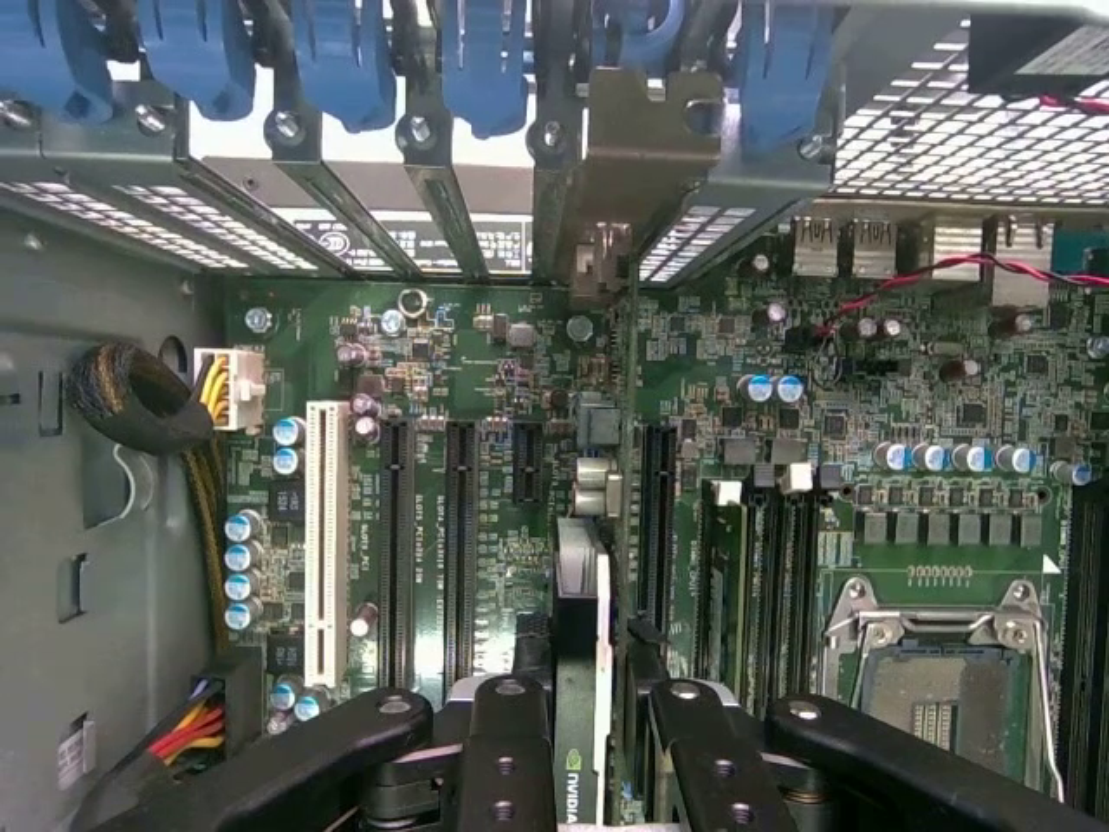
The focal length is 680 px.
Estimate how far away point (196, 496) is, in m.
0.206
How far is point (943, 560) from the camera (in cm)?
22.2
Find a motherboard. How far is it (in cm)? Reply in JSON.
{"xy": [825, 494], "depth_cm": 21.1}
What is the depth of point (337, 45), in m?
0.090
